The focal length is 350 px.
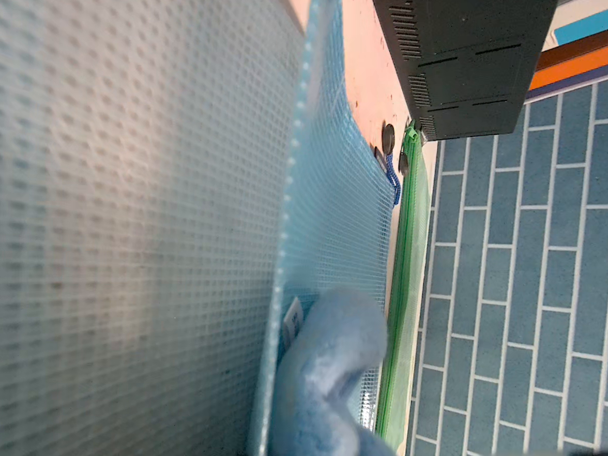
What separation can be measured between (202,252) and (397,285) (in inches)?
11.07

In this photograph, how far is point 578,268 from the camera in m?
0.614

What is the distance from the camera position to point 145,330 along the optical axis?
67 mm

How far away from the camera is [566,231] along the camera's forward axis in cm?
62.7

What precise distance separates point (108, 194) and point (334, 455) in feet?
0.244

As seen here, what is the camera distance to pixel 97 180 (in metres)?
0.057

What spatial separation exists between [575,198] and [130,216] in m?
0.725

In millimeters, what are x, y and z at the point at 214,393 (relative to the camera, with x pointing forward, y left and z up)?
(91, 25, -43)

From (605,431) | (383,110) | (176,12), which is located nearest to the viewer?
(176,12)

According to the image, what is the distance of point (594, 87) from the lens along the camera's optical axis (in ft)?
2.120

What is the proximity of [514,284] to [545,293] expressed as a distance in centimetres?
4.3

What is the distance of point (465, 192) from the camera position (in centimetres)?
69.5

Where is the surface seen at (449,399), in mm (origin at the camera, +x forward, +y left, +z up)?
(661, -261, -298)

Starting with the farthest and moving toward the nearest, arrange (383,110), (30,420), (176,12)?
1. (383,110)
2. (176,12)
3. (30,420)

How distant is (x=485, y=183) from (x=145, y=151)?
0.708 m

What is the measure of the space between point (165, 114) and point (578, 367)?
72.9cm

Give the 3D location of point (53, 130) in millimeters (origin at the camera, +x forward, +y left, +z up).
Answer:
(50, 39, 14)

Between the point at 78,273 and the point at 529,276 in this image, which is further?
the point at 529,276

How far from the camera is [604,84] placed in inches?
25.28

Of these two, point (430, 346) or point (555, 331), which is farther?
point (430, 346)

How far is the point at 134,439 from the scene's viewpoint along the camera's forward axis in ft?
0.217

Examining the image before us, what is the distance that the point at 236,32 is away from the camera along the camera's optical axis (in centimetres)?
9.1

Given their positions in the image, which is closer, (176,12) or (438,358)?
(176,12)
